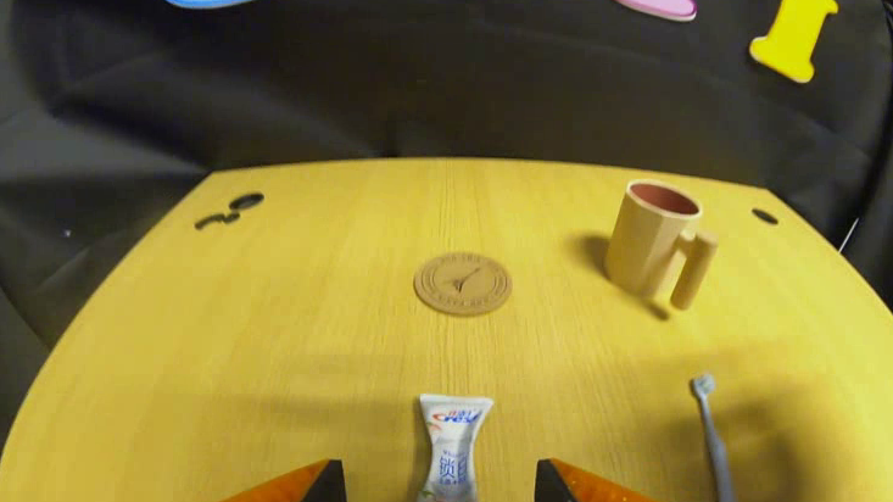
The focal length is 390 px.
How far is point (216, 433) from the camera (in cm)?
23.0
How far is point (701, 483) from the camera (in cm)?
20.1
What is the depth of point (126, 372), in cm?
25.9
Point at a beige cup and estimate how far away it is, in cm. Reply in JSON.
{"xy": [649, 243], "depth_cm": 31.5}
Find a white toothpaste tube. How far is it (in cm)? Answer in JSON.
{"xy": [450, 501], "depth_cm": 19.8}
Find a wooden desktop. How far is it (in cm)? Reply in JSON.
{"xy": [252, 361], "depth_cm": 28.5}
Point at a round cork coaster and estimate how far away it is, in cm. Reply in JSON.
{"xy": [462, 284], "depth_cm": 36.4}
